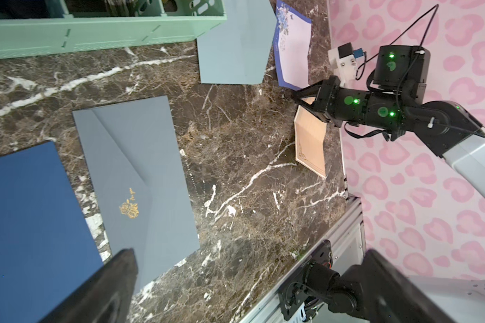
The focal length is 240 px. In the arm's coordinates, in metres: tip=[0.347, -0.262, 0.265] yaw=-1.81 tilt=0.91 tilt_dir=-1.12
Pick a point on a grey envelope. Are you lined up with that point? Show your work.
Grey envelope: at (128, 136)
Spot straight below the gripper: (96, 184)
Gap right in the image ≈ 0.031 m
Gap up in the image ≈ 0.053 m
Image right, in the arm's axes = (cos(yaw), sin(yaw)) = (cos(-1.81), sin(-1.81)) = (-0.237, -0.972)
Image up, in the arm's axes = (-sin(yaw), cos(yaw)) = (0.972, -0.237)
Move = gap right · image right + gap up · image up = 0.031 · (-0.237, -0.972) + 0.053 · (0.972, -0.237) = (0.044, -0.043) m
Target = tip + move = (0.347, -0.262) + (0.044, -0.043) = (0.391, -0.305) m
Distance to move = √(0.044² + (-0.043)²) = 0.062 m
Lined up (within 0.02 m)? 0.062 ≥ 0.02, so no
